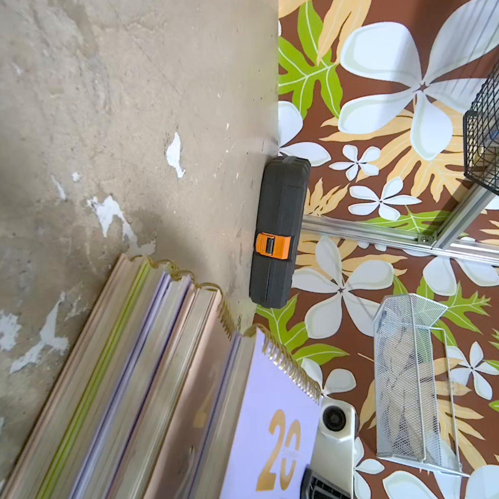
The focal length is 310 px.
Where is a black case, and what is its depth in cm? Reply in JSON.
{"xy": [287, 171], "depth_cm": 49.4}
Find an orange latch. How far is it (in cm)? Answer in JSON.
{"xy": [271, 245], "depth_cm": 52.0}
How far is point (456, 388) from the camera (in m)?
0.62
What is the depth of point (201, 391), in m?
0.14
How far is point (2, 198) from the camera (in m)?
0.10
